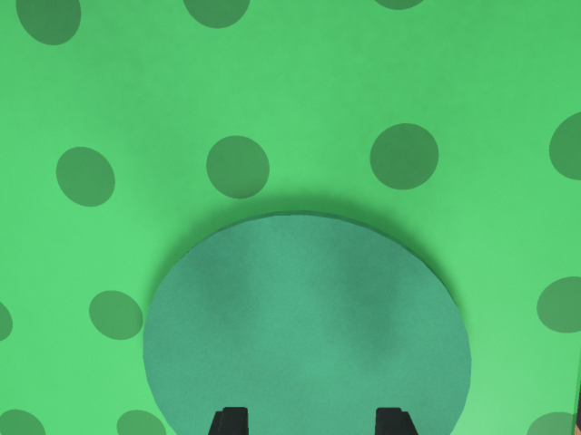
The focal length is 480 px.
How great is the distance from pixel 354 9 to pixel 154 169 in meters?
0.06

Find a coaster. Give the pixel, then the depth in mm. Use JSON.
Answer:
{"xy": [305, 331], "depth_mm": 128}

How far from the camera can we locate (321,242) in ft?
0.39

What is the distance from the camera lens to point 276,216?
0.390 ft

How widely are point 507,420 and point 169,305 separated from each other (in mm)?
100

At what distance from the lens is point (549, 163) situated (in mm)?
112

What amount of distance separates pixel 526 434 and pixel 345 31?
120 millimetres

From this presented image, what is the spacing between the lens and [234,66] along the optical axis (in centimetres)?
11.3

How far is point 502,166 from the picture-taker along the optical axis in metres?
0.11

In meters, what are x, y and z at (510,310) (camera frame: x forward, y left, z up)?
(0.124, -0.057, -0.024)

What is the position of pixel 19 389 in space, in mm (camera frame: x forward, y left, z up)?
(150, 85, -54)

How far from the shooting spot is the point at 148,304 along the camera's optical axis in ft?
0.45

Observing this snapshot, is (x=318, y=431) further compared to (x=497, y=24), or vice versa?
(x=318, y=431)

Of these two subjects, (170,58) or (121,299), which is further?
(121,299)

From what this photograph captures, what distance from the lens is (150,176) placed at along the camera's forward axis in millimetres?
124

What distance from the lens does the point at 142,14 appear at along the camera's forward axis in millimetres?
111

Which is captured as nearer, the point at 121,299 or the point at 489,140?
the point at 489,140

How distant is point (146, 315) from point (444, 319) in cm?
8.2
